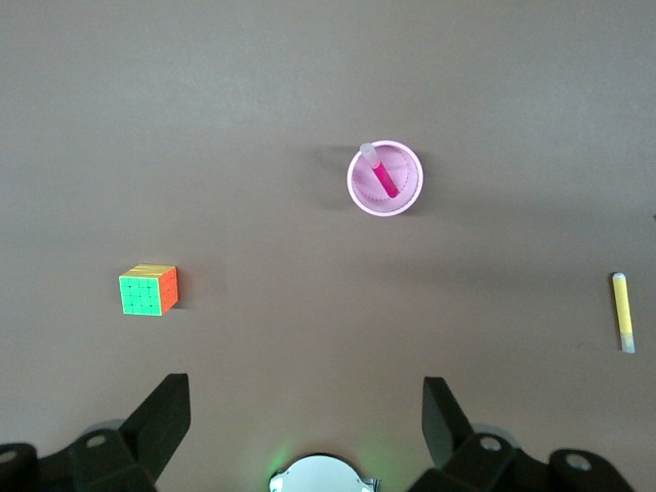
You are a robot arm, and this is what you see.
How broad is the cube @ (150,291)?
3.2 in

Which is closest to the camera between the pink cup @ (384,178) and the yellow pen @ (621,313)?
the pink cup

